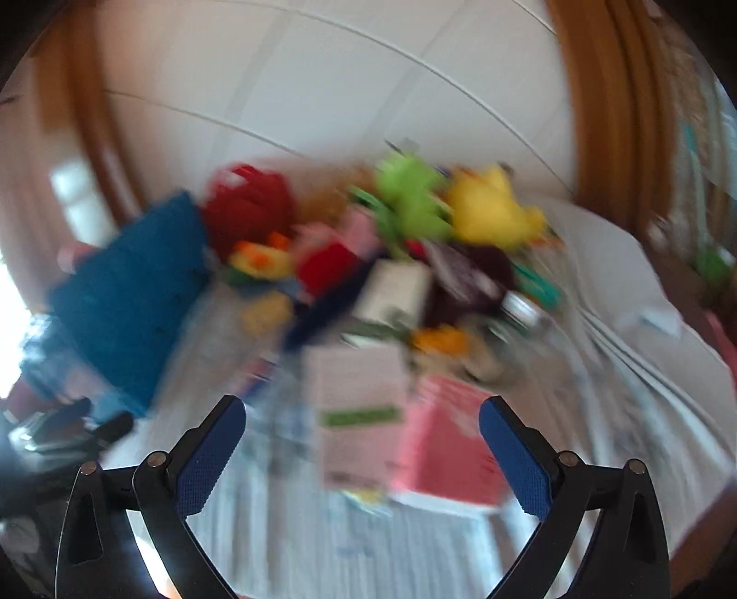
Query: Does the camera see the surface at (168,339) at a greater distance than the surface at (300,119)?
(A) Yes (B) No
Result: B
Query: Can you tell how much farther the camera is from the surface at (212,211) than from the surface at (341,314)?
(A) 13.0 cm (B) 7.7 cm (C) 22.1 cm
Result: C
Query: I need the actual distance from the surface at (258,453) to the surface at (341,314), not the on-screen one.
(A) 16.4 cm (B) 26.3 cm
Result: B
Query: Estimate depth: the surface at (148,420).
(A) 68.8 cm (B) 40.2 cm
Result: B
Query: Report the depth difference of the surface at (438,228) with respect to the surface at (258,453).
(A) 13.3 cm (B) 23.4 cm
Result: A
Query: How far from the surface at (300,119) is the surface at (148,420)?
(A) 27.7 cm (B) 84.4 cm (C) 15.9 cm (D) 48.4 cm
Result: B
